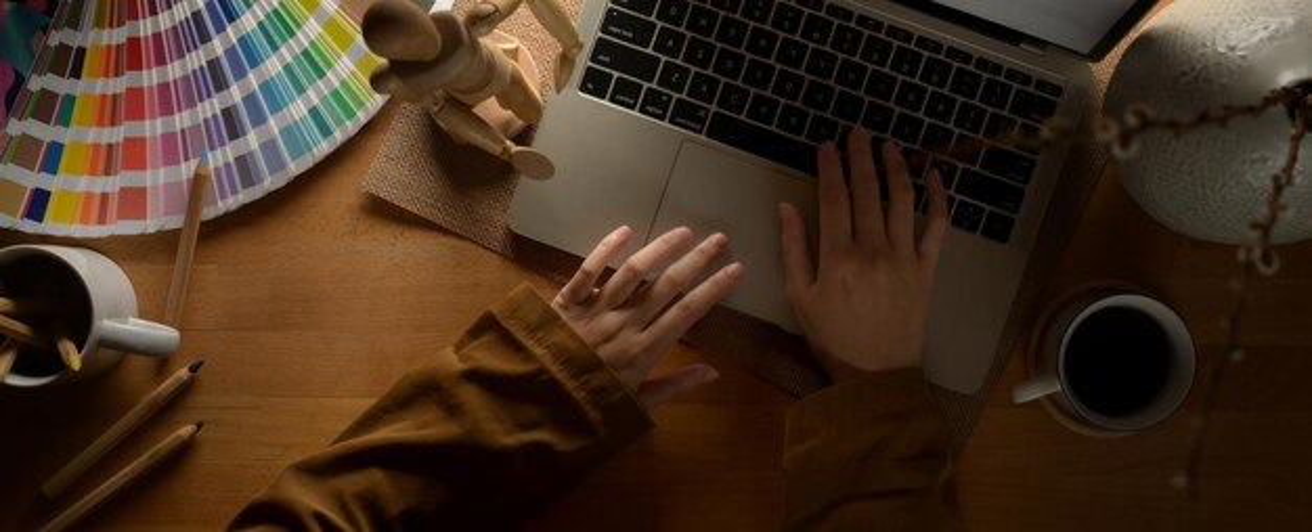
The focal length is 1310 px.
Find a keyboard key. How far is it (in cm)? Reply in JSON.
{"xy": [763, 141], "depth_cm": 77.4}
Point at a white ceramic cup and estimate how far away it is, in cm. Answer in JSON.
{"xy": [1120, 365], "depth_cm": 75.8}
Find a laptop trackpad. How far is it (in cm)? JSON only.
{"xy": [740, 218], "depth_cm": 78.1}
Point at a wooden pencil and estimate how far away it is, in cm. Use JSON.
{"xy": [187, 244], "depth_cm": 81.0}
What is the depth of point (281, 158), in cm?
80.7
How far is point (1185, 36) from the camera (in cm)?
63.1
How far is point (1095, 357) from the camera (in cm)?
76.3
